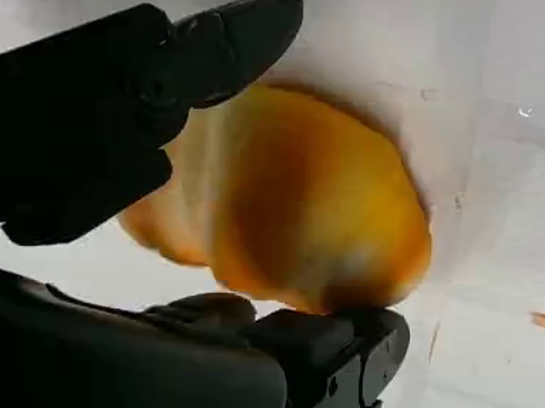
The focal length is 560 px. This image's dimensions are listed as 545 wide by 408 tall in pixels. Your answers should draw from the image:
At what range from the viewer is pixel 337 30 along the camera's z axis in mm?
136

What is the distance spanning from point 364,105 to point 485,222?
5.4cm

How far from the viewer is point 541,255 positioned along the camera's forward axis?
0.168 meters

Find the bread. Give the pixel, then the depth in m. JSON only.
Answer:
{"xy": [298, 199], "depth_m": 0.139}

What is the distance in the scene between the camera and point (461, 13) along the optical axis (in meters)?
0.121

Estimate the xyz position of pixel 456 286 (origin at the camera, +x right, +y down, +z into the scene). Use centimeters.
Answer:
(6.6, 3.0, 19.6)

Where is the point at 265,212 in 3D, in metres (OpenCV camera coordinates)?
(-0.002, 0.002, 0.146)

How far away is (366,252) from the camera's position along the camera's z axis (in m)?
0.148

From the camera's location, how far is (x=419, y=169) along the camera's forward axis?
160mm

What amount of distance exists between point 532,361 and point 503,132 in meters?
0.121

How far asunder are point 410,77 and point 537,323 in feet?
0.372

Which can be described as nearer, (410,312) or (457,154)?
(457,154)

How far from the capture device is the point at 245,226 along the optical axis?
0.150m

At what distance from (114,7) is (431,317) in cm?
15.8

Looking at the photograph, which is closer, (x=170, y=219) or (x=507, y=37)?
(x=507, y=37)

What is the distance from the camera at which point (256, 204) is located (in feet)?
0.478

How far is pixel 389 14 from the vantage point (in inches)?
5.03

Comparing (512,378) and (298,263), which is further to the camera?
(512,378)
